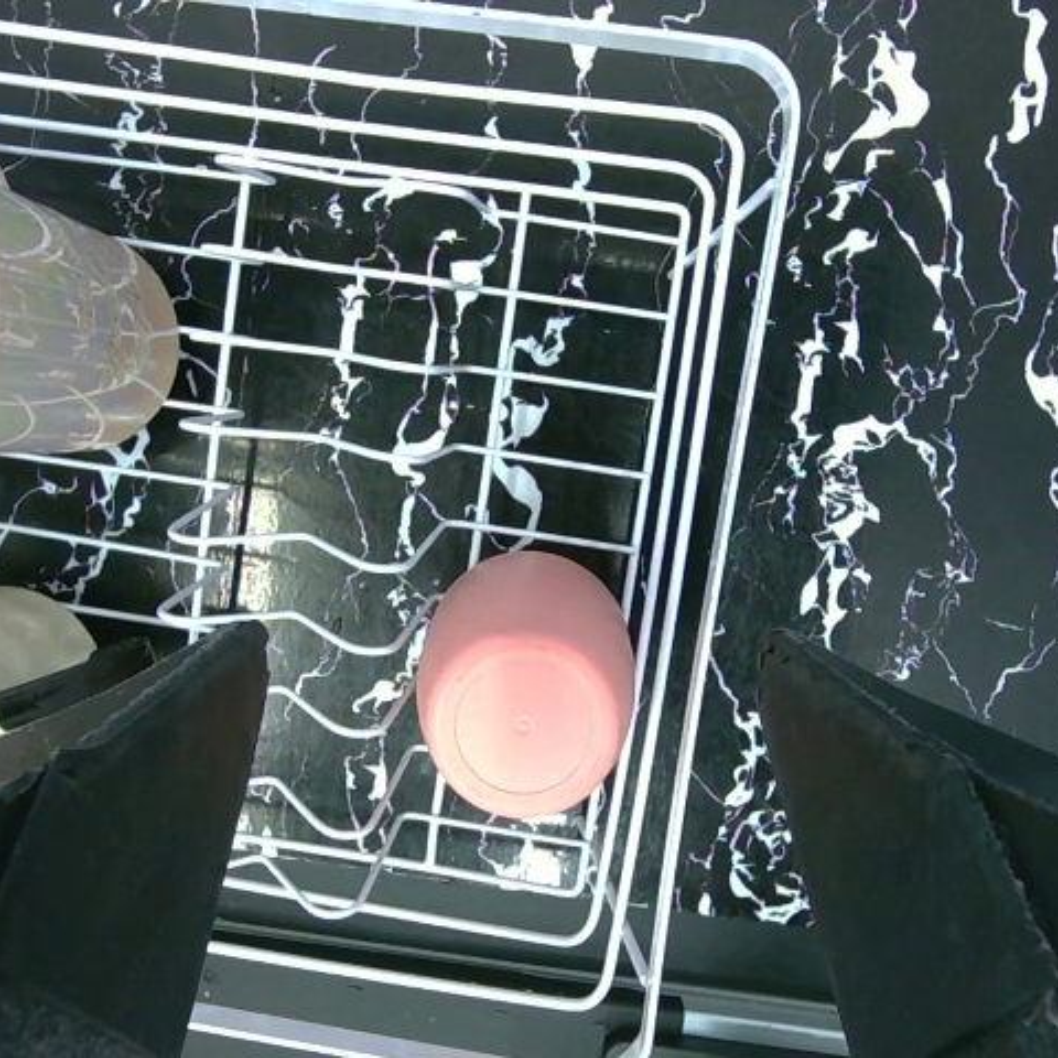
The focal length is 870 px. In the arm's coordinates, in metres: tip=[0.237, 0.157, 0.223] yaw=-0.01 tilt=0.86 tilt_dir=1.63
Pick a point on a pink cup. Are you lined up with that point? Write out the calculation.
Pink cup: pixel (530, 655)
Spot straight below the gripper: (535, 603)
Offset right in the image ≈ -0.001 m
Offset up in the image ≈ -0.013 m
Image right, in the arm's axes = (cos(yaw), sin(yaw)) = (cos(-0.01), sin(-0.01)) = (1.000, -0.010)
Image up, in the arm's axes = (-sin(yaw), cos(yaw)) = (0.010, 1.000)
Move = offset right · image right + offset up · image up = -0.001 · (1.000, -0.010) + (-0.013) · (0.010, 1.000) = (-0.001, -0.013) m
New position = tip + move = (0.237, 0.157) + (-0.001, -0.013) = (0.236, 0.144) m
Distance to move = √((-0.001)² + (-0.013)²) = 0.013 m
Lined up (within 0.02 m)? 0.013 < 0.02, so yes
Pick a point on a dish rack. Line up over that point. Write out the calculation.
Dish rack: pixel (415, 241)
Spot straight below the gripper: (535, 603)
Offset right in the image ≈ -0.055 m
Offset up in the image ≈ 0.140 m
Image right, in the arm's axes = (cos(yaw), sin(yaw)) = (cos(-0.01), sin(-0.01)) = (1.000, -0.010)
Image up, in the arm's axes = (-sin(yaw), cos(yaw)) = (0.010, 1.000)
Move = offset right · image right + offset up · image up = -0.055 · (1.000, -0.010) + 0.140 · (0.010, 1.000) = (-0.054, 0.141) m
New position = tip + move = (0.237, 0.157) + (-0.054, 0.141) = (0.183, 0.298) m
Distance to move = √((-0.054)² + 0.141²) = 0.151 m
Lined up before moving (within 0.02 m)? 0.151 ≥ 0.02, so no
